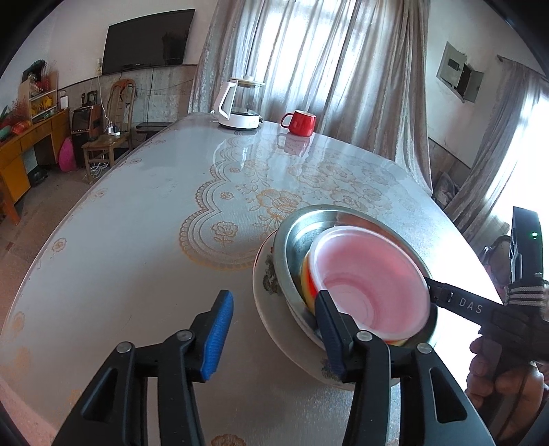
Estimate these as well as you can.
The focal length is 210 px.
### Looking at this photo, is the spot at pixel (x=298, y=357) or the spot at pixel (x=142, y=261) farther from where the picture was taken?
the spot at pixel (x=142, y=261)

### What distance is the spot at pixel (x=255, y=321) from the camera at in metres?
0.181 m

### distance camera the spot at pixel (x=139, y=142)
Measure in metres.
1.655 m

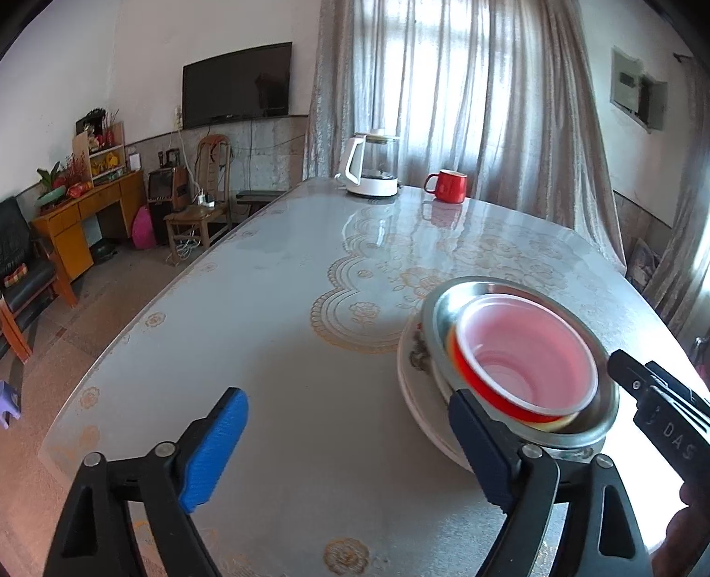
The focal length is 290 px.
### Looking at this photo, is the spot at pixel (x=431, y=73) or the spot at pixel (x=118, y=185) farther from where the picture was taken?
the spot at pixel (x=118, y=185)

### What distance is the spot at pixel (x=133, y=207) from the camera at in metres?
2.043 m

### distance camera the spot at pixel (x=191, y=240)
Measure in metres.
1.987 m

